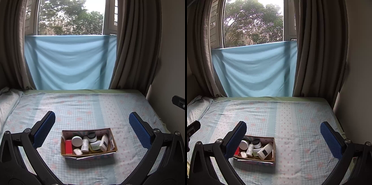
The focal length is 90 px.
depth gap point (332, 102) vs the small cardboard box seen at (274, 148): 50.4 centimeters.
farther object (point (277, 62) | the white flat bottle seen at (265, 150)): Point (277, 62).
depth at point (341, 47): 60.4 centimeters.
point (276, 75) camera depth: 113.0 centimeters.
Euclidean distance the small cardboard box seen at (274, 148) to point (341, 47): 99.3 centimeters.
